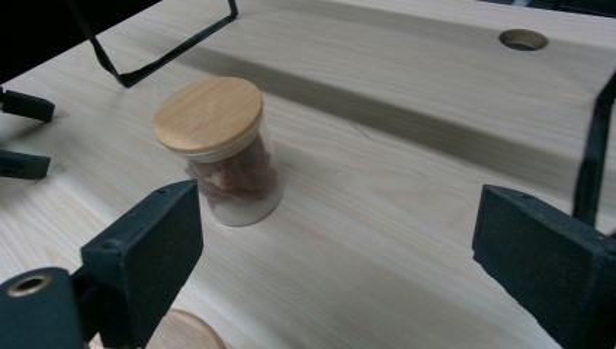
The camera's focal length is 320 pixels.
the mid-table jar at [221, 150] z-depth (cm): 17
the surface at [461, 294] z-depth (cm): 19
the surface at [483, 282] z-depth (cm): 19
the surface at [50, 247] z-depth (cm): 24
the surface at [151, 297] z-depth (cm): 7
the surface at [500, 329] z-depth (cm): 18
